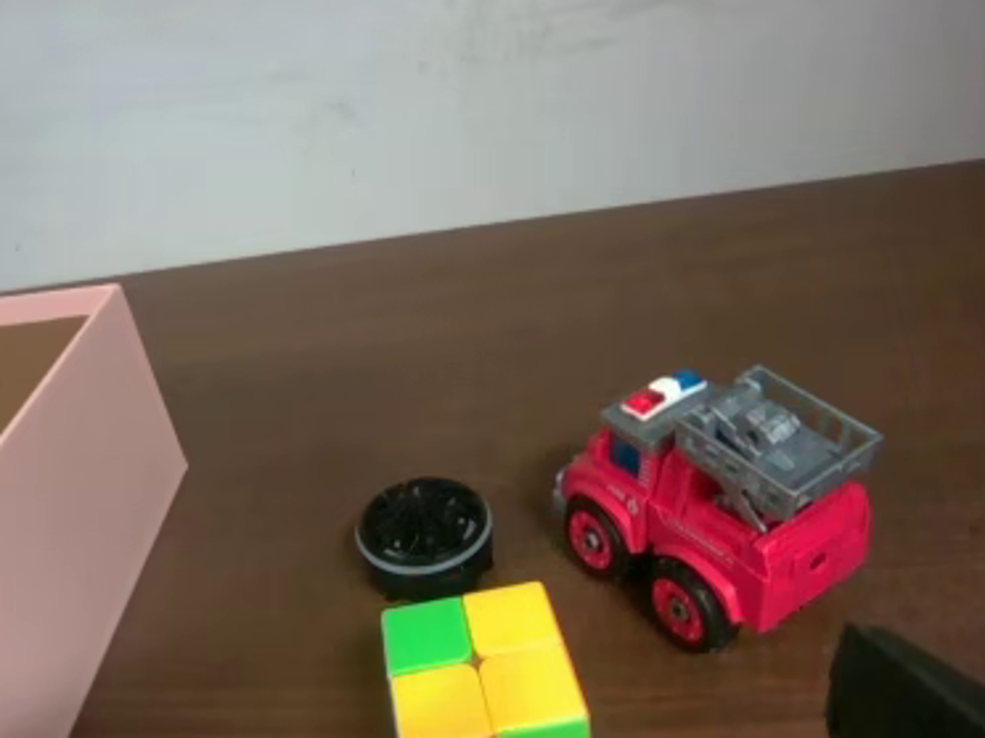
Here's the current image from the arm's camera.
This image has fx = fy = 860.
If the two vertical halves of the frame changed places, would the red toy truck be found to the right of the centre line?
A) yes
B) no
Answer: B
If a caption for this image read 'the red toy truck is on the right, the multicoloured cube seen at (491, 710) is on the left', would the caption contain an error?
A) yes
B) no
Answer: B
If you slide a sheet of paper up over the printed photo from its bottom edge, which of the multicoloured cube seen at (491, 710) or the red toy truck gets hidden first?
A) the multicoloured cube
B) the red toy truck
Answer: A
